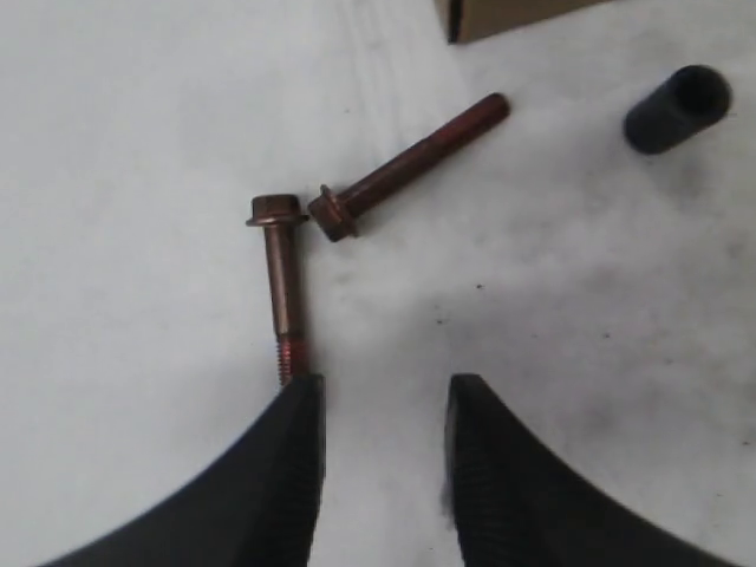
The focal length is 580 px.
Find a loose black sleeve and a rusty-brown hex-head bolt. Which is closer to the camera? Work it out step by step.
Loose black sleeve: at (677, 110), depth ≈ 16.1 cm
Rusty-brown hex-head bolt: at (281, 295), depth ≈ 18.6 cm
Comparison: 16.1 < 18.6
Closer: loose black sleeve
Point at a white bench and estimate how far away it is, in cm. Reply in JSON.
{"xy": [143, 142], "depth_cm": 20.4}
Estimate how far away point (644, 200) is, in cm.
19.1
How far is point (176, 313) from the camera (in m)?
0.199
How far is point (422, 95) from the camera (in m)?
0.199
